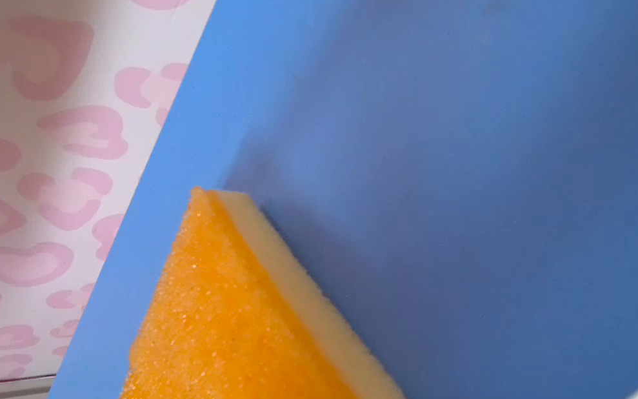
Depth to pixel (x=597, y=278), please. [inches]
around 3.0 inches

Need depth of pixel (x=253, y=132) from the camera. [inches]
around 6.7 inches

Looking at this photo, what's the depth of pixel (x=237, y=107), in inches?
around 7.1 inches

Compute the depth of pixel (x=319, y=180) in camera coordinates. [inches]
around 5.5 inches

Estimate how far from the lens pixel (x=606, y=347) is. [inches]
around 2.9 inches

Find the depth of pixel (x=366, y=8). [inches]
around 5.2 inches

Estimate the distance between the camera and pixel (x=48, y=350). [inches]
around 23.0 inches

Measure the straight-line distance from pixel (x=253, y=132) to pixel (x=237, y=107). [inches]
around 0.7 inches

